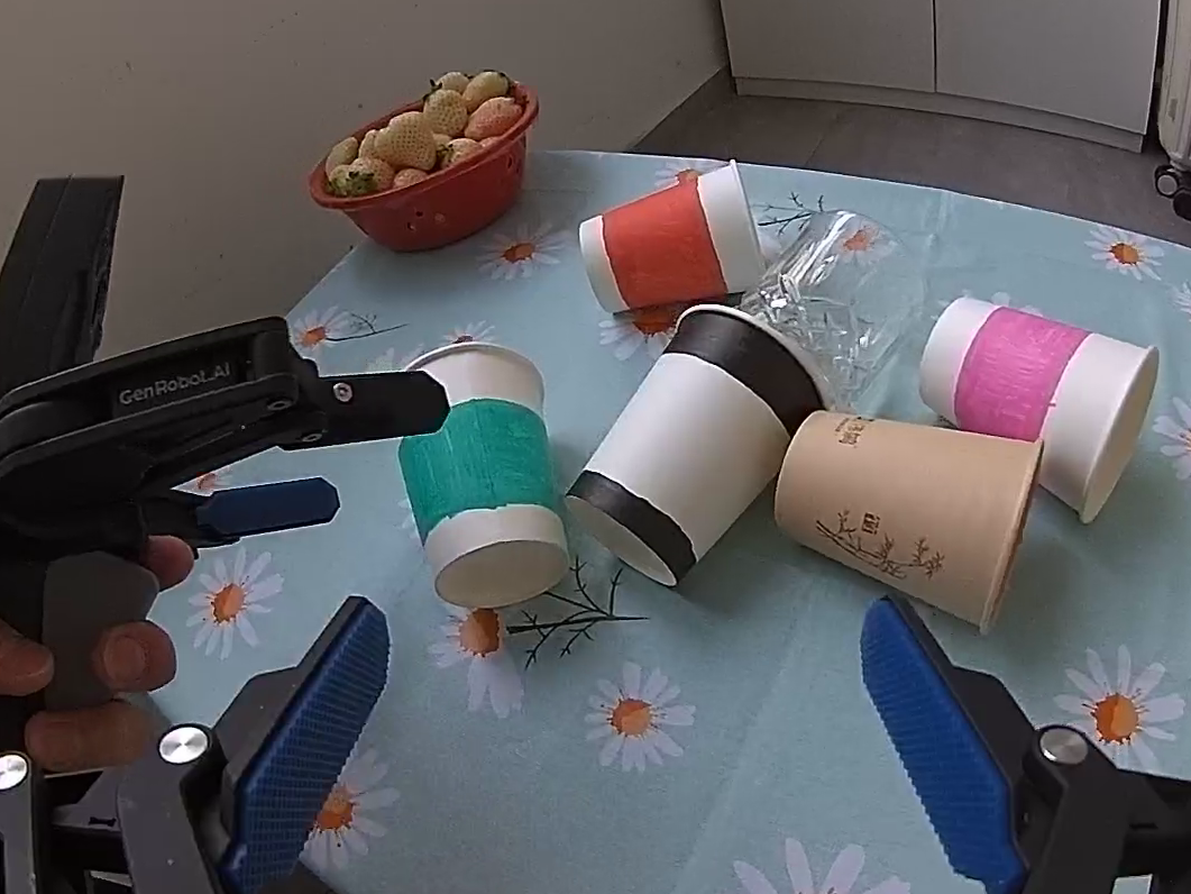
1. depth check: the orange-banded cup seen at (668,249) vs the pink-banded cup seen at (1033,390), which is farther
orange-banded cup
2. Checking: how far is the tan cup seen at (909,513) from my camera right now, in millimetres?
208
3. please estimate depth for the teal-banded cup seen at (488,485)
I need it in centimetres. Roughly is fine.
25
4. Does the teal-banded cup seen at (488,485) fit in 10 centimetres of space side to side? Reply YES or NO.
YES
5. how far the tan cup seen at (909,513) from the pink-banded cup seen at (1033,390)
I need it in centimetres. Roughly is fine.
8
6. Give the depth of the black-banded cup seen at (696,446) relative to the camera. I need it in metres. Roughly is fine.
0.24
